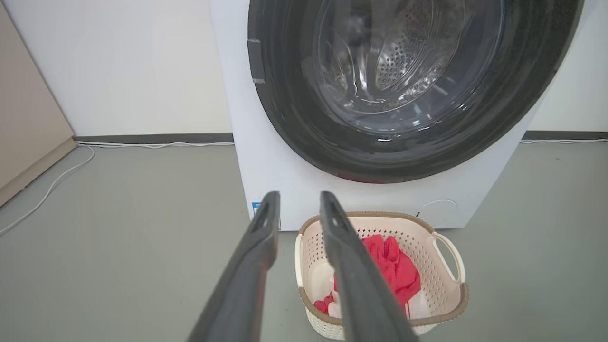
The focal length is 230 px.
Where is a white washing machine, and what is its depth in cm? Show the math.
Location: (385, 89)
Edge pixels: (230, 115), (533, 115)
Size in pixels = 533 − 230 = 303 px
True size ≈ 59.3 cm
Distance = focal length × true size / size in pixels = 230 × 59.3 / 303 = 45.0 cm
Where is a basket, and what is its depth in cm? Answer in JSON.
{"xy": [444, 288], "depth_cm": 43.1}
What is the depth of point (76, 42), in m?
0.79
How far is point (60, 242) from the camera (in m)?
0.62
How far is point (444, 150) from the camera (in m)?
0.45
